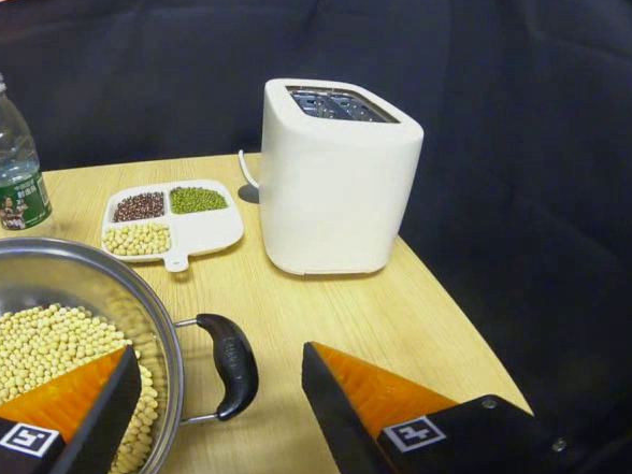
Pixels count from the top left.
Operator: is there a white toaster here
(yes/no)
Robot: yes
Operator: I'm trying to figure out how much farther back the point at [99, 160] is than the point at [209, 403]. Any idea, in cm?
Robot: 32.7 cm
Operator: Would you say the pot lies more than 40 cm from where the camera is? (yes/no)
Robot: no
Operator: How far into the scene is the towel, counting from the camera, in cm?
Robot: This photo doesn't show any towel.
